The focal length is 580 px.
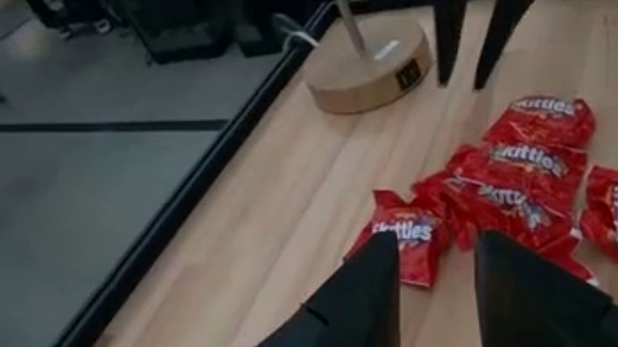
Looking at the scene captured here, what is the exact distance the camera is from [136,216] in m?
2.237

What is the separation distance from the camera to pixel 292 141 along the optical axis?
0.606 m

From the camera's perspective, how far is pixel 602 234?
350 millimetres

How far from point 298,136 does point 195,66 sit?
258.0cm

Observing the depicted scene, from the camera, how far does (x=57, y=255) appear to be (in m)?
2.254

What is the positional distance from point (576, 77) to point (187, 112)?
2342 mm

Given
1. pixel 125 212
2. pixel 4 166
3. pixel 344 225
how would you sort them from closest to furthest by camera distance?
pixel 344 225
pixel 125 212
pixel 4 166

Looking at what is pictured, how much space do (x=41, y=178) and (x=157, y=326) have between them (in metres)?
2.539

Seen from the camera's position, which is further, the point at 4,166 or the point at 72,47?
the point at 72,47

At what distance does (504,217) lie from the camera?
1.237 feet

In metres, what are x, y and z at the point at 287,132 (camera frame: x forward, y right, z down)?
(0.621, -0.021, -0.044)

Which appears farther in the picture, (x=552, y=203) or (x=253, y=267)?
(x=253, y=267)

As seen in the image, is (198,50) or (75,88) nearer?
(198,50)

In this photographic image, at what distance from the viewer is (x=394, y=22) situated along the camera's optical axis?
0.638m

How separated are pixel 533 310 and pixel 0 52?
5227 mm

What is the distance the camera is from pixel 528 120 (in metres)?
0.456

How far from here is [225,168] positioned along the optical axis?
619 mm

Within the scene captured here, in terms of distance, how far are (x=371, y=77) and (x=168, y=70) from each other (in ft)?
9.026

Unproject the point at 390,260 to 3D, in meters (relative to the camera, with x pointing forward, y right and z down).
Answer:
(0.090, 0.013, 0.014)

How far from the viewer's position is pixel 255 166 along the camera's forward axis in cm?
60.0

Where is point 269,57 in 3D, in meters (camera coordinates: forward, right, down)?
(2.814, -0.182, -0.561)

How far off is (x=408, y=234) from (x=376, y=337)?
1.184 ft

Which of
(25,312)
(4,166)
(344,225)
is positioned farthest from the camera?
(4,166)
